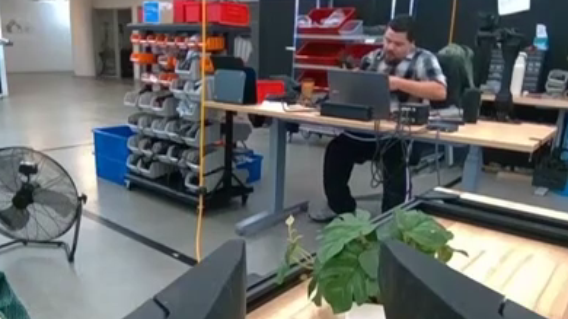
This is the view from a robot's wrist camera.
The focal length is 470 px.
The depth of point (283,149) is 3207 millimeters.
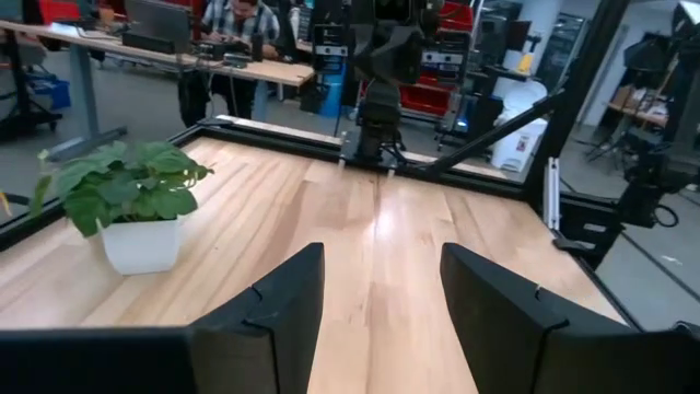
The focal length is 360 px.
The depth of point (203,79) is 2163 millimeters.
